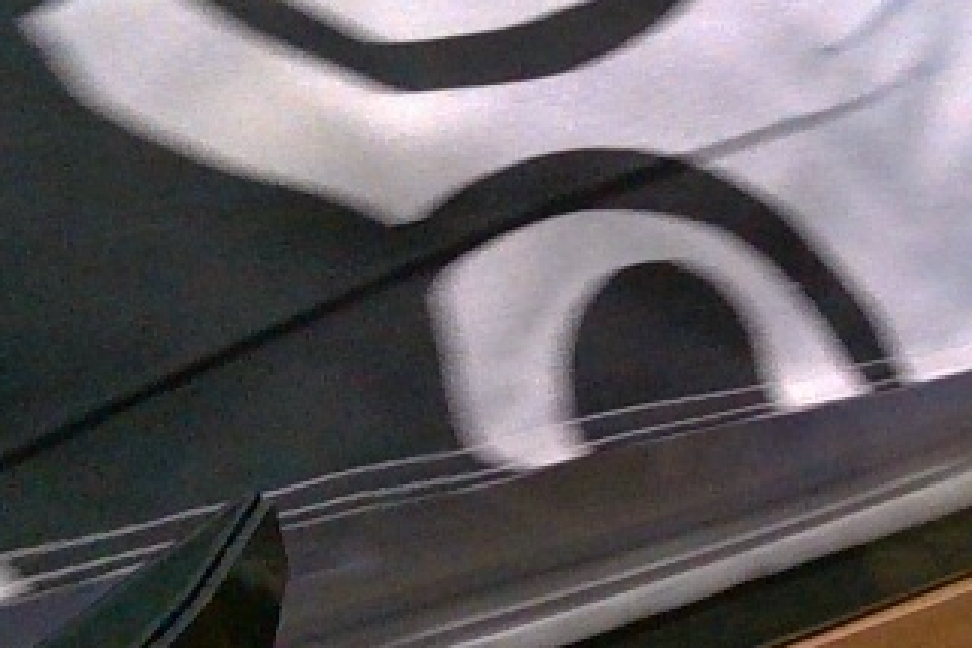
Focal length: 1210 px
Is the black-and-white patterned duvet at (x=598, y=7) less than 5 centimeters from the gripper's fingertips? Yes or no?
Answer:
no
